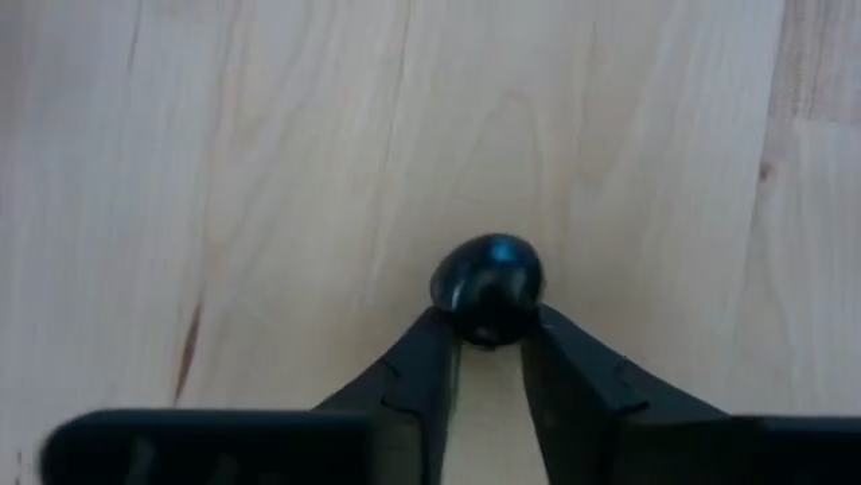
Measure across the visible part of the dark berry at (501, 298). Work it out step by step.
Actual size ≈ 2.3 cm
Edges: (459, 247), (527, 329)
Apparent size = √((527 − 459)² + (329 − 247)²) = 107 px
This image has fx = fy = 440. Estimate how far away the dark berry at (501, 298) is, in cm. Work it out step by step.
Distance from the camera = focal length × actual size ÷ apparent size = 440 × 2.3 ÷ 107 = 9.5 cm
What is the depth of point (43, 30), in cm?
10.1
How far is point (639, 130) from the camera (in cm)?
10.6
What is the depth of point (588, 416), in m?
0.07
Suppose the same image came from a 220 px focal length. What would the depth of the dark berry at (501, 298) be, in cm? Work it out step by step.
Distance from the camera = focal length × actual size ÷ apparent size = 220 × 2.3 ÷ 107 = 4.7 cm
